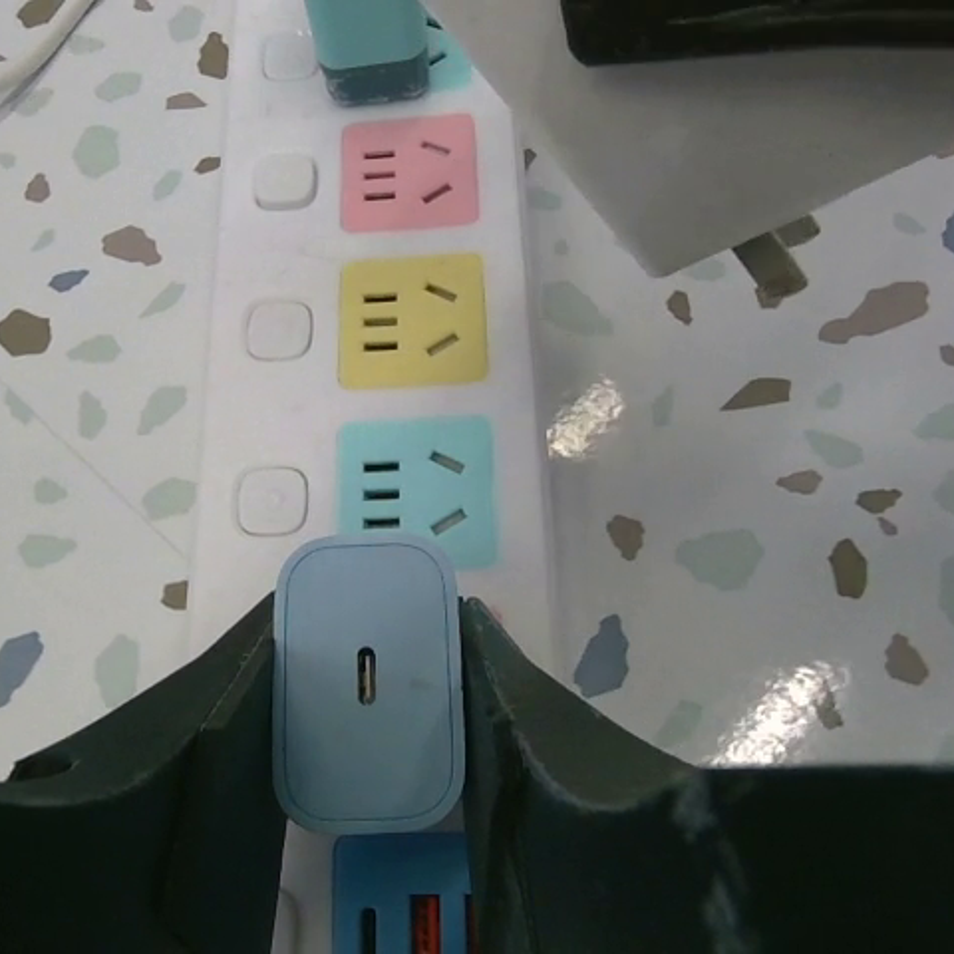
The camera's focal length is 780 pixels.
For moving the white power strip to the teal USB plug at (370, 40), state the direction in the image: up or down. -> Up.
On the screen, to get to the blue charger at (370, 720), which vertical direction does the white power strip need to take? -> Down.
Does the blue charger measure narrower than 5 cm? True or false? -> True.
Does the teal USB plug lie farther from the camera than the blue charger, or closer to it? -> Farther.
In camera depth, does carrying the blue charger to the white power strip take it farther from the lens or closer to the lens? -> Farther.
